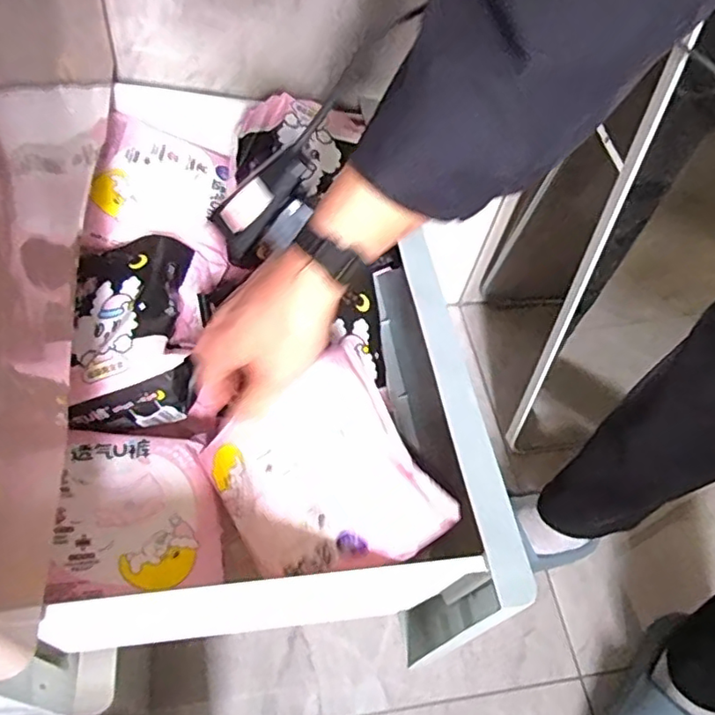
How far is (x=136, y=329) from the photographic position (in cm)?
49.2

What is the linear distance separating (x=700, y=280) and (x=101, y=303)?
1.345 m

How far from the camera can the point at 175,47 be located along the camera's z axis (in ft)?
2.018

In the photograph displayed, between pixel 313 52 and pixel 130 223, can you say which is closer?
pixel 130 223

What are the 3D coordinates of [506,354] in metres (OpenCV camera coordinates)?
(0.247, -0.005, 0.985)

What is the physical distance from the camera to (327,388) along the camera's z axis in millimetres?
429

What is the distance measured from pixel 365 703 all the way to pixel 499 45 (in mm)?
676

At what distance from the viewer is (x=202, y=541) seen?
0.469 m

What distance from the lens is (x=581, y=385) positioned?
45.19 inches

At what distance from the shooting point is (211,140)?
0.644 meters

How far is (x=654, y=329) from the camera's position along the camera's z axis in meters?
1.191

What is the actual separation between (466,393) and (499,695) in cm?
43.5

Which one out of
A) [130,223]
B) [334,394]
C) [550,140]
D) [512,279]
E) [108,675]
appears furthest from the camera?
[512,279]

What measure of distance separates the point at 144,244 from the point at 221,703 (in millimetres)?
506

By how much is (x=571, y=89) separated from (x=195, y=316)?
1.251ft

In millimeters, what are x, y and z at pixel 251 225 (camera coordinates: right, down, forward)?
(-62, -77, 348)

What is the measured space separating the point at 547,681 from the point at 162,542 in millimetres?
520

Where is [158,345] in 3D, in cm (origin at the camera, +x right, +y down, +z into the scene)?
(-16.4, -1.0, 48.8)

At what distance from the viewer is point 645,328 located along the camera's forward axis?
119.2cm

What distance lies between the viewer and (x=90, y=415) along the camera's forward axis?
1.633 ft

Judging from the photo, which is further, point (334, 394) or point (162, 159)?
point (162, 159)

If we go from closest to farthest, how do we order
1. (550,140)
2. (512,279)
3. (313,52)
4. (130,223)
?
(550,140) → (130,223) → (313,52) → (512,279)

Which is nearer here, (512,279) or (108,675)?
(108,675)
